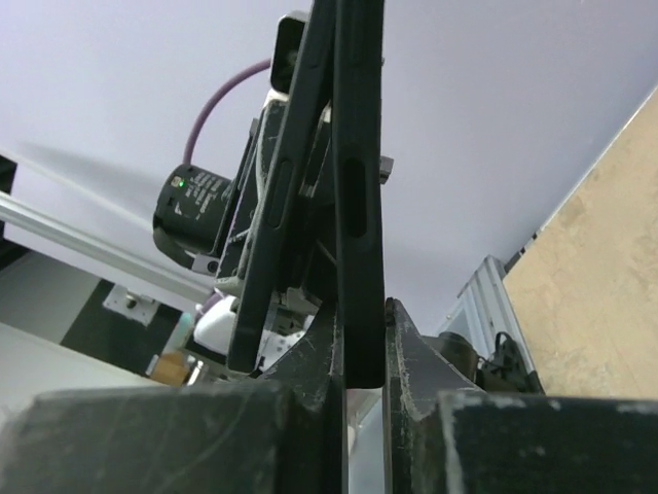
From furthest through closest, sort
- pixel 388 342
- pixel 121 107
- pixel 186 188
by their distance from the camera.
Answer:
pixel 121 107 > pixel 186 188 > pixel 388 342

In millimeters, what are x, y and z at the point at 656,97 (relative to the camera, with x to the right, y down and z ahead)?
(402, -184, 509)

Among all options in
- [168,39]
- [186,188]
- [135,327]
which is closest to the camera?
[186,188]

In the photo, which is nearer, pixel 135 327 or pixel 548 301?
pixel 548 301

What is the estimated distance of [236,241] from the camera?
21.2 centimetres

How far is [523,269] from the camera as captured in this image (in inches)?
24.86

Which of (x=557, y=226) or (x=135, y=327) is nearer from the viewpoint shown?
(x=557, y=226)

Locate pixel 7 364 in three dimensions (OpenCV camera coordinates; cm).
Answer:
(-185.8, 68.6, 274.6)

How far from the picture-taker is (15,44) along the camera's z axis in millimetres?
761

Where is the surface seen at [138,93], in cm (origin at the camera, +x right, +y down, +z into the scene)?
(-30.6, -24.9, 75.4)

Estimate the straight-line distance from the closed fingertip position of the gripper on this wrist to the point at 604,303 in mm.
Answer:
415

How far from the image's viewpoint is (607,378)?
40.5cm

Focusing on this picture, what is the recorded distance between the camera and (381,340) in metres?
0.115

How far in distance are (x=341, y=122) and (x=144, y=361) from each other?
1227 millimetres

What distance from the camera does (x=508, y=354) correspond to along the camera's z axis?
0.552 metres

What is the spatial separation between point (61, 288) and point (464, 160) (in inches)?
137.35

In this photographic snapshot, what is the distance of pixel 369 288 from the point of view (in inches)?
4.74

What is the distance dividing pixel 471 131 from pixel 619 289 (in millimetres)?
311

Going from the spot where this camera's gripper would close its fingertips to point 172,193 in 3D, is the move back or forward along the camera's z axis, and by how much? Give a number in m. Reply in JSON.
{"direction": "forward", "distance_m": 0.155}

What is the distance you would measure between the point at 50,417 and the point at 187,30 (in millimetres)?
741

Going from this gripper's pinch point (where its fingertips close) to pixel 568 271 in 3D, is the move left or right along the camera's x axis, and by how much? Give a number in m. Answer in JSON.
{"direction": "right", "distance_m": 0.287}

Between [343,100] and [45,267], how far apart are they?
3991 millimetres

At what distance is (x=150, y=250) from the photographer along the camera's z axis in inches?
37.26

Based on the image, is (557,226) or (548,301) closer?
(548,301)

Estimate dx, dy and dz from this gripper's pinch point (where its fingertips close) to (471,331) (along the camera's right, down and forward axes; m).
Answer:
(0.213, 0.106, 0.538)

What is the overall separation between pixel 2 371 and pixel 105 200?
243.7 cm

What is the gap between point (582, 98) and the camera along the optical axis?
0.589 metres
